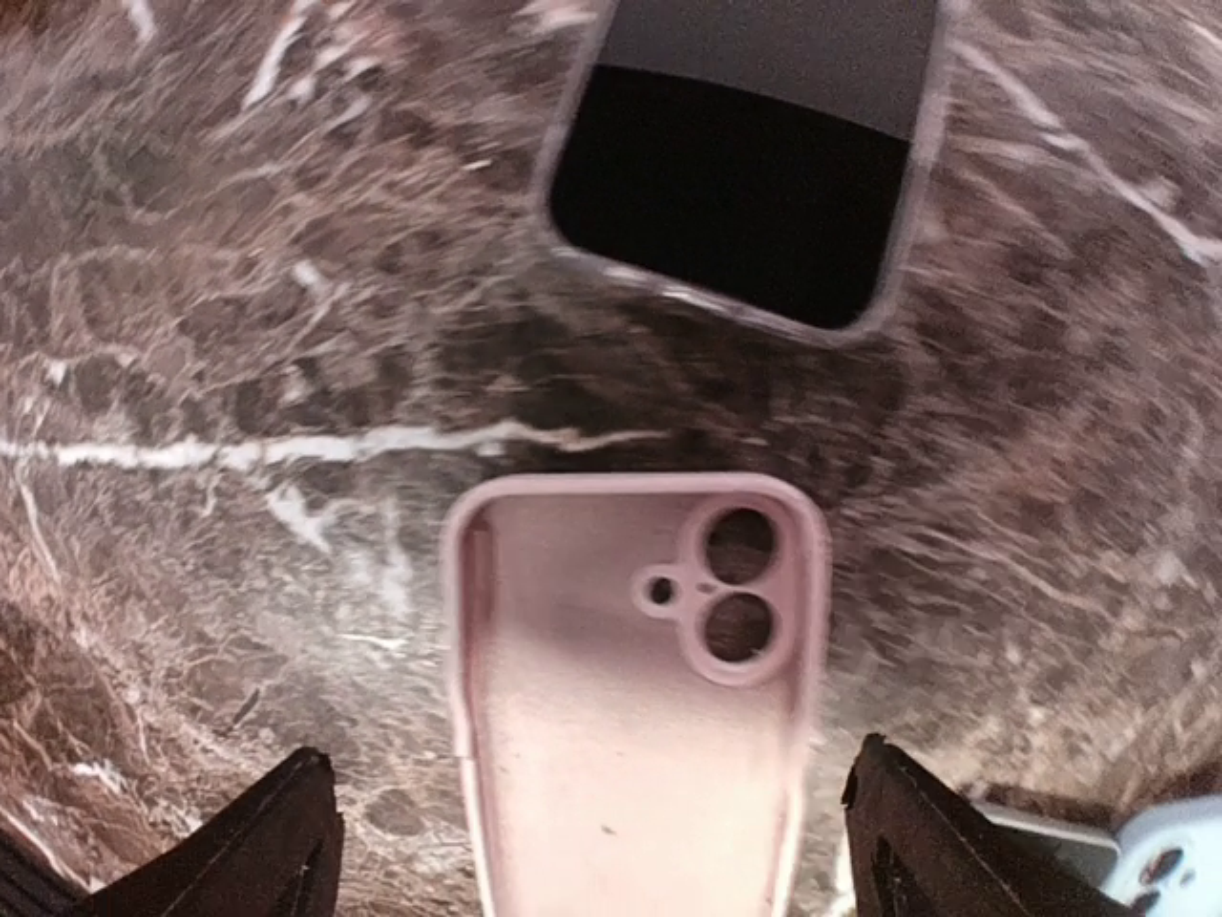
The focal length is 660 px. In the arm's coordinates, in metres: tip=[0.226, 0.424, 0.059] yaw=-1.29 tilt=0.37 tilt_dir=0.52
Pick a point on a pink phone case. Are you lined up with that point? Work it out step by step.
Pink phone case: at (642, 707)
Where the gripper would land: (614, 677)
Offset right in the image ≈ 0.006 m
Offset up in the image ≈ -0.007 m
Image right, in the arm's axes = (cos(yaw), sin(yaw)) = (cos(-1.29), sin(-1.29)) = (0.277, -0.961)
Image up, in the arm's axes = (-sin(yaw), cos(yaw)) = (0.961, 0.277)
Move = offset right · image right + offset up · image up = 0.006 · (0.277, -0.961) + (-0.007) · (0.961, 0.277) = (-0.005, -0.008) m
Target = tip + move = (0.226, 0.424) + (-0.005, -0.008) = (0.221, 0.416) m
Distance to move = √((-0.005)² + (-0.008)²) = 0.009 m
Lined up (within 0.02 m)? 0.009 < 0.02, so yes
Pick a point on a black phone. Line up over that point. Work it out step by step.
Black phone: at (747, 172)
Where the gripper would land: (614, 677)
Offset right in the image ≈ 0.027 m
Offset up in the image ≈ 0.105 m
Image right, in the arm's axes = (cos(yaw), sin(yaw)) = (cos(-1.29), sin(-1.29)) = (0.277, -0.961)
Image up, in the arm's axes = (-sin(yaw), cos(yaw)) = (0.961, 0.277)
Move = offset right · image right + offset up · image up = 0.027 · (0.277, -0.961) + 0.105 · (0.961, 0.277) = (0.108, 0.003) m
Target = tip + move = (0.226, 0.424) + (0.108, 0.003) = (0.334, 0.427) m
Distance to move = √(0.108² + 0.003²) = 0.108 m
Lined up before moving (within 0.02 m)? 0.108 ≥ 0.02, so no
